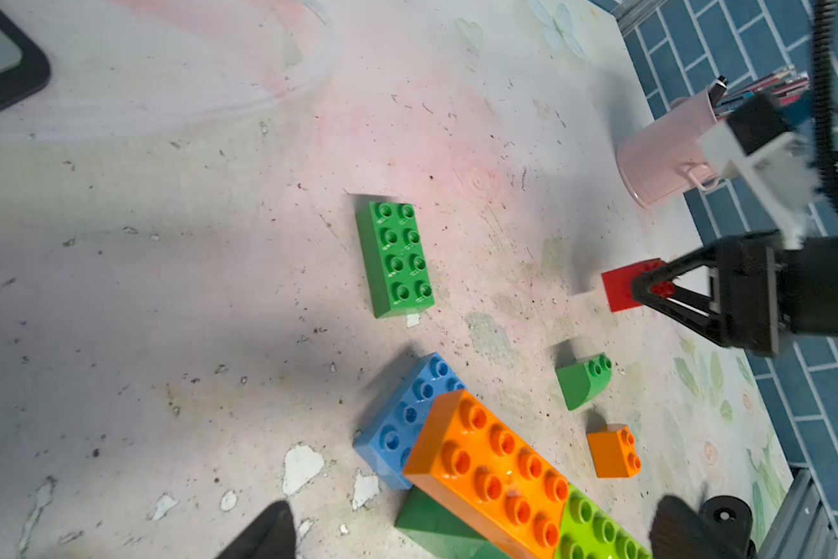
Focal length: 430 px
Ignoring sideways offset, the orange brick at (x=473, y=466) is ahead of the fingertips along the gripper's pointing direction by 4.1 cm.
Ignoring sideways offset, the green brick at (x=396, y=269) is ahead of the fingertips along the gripper's pointing direction by 15.7 cm.
Ignoring sideways offset, the lego at (x=383, y=444) is ahead of the fingertips along the gripper's pointing direction by 8.8 cm.
Relative to the jaws, the side-to-side position of the green brick at (x=396, y=269) is 4.5 cm to the left.
Compared with the jaws, the lego at (x=383, y=444) is off to the left.
